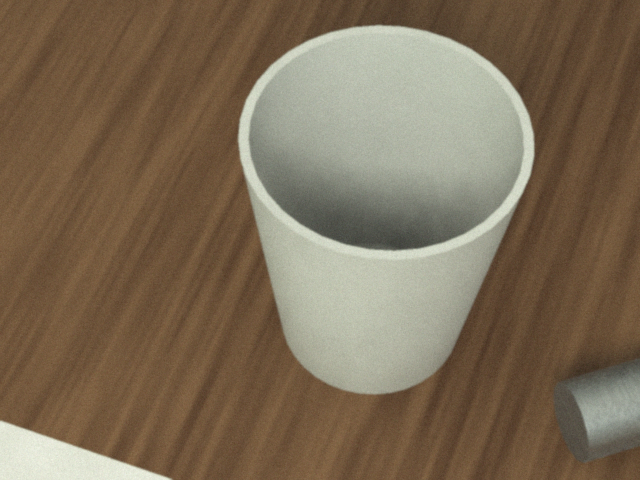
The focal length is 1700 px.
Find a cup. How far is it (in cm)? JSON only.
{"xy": [381, 181], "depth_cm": 57.4}
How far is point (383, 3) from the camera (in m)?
0.667
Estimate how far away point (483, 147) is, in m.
0.535
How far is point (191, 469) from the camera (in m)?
0.550
